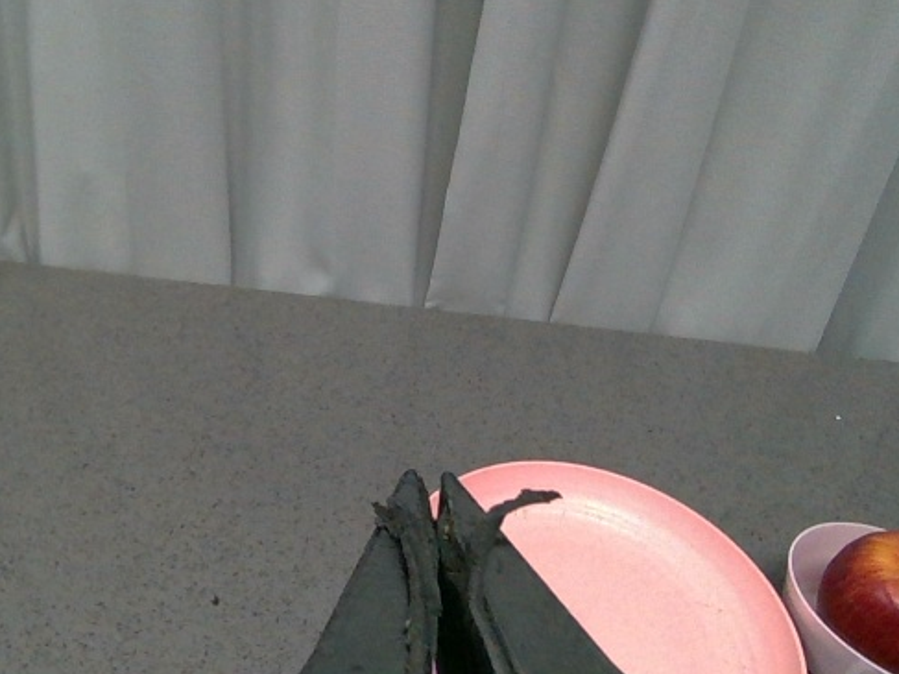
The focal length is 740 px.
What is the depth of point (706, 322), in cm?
72.6
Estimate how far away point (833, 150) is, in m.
0.62
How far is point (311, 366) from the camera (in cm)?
64.7
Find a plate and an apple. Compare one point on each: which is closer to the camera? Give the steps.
Plate: at (669, 595), depth ≈ 44.9 cm
Apple: at (881, 582), depth ≈ 39.1 cm
Comparison: 39.1 < 44.9
Closer: apple
